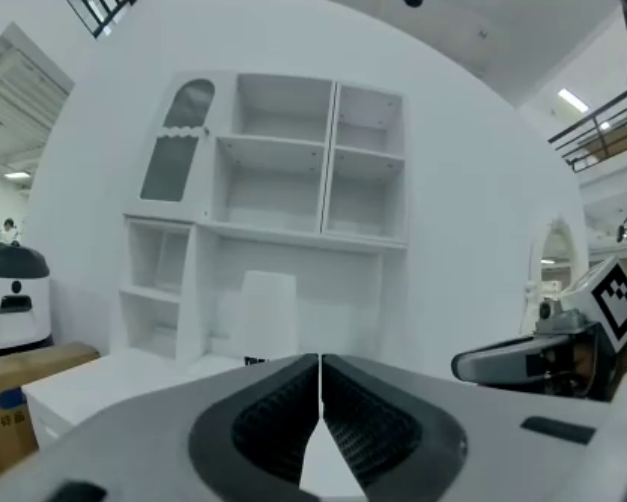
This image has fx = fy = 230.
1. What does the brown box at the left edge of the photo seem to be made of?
Cardboard
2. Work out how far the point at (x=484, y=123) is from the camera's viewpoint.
106.5 centimetres
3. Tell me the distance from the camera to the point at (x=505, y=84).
253.7 centimetres
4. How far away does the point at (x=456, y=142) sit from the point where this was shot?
102.6 centimetres
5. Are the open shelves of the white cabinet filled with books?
No, the open shelves look empty.
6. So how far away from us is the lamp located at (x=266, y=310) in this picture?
44.5 centimetres
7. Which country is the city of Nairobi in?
Kenya
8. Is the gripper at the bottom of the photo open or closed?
The gripper looks closed, with its two fingers meeting.
